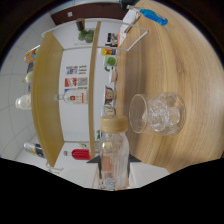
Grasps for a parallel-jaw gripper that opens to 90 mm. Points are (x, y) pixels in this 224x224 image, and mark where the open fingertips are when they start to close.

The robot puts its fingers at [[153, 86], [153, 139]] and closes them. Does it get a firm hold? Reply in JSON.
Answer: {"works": true}

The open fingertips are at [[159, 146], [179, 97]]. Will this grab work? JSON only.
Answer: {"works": false, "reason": "misses"}

